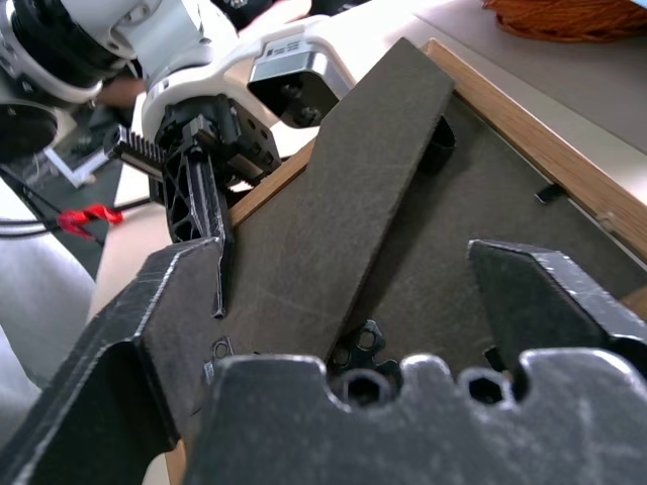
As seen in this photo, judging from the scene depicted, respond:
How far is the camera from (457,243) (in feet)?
0.405

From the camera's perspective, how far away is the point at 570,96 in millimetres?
287

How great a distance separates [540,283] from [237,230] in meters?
0.125

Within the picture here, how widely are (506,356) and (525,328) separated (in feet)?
0.040

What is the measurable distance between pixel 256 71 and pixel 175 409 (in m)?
0.136

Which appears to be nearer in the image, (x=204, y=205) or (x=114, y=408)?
(x=114, y=408)

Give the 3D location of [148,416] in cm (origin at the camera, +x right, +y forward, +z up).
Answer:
(-2.8, 6.6, -2.9)

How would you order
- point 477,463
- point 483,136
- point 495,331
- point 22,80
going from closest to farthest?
point 477,463 → point 495,331 → point 483,136 → point 22,80

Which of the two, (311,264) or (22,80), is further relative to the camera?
(22,80)

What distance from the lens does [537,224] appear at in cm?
11.3

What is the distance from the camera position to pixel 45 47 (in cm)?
21.5

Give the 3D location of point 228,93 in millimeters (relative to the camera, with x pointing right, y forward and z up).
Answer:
(-40, 178, 67)

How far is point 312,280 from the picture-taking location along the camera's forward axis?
0.443 feet

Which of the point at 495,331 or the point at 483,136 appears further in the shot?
the point at 483,136

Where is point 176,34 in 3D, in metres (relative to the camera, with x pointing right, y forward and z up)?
(-0.071, 0.199, 0.104)

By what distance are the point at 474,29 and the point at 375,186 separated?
0.358 metres

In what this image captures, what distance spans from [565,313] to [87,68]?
0.261 meters

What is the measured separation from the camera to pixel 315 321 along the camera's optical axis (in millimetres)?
131

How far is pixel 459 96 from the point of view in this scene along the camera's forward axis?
139mm

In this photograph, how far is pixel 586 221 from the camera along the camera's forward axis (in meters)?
0.106

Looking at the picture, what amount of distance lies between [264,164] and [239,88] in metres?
0.035

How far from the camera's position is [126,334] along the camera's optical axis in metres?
0.059

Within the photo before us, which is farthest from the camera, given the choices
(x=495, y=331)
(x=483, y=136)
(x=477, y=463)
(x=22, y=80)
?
(x=22, y=80)
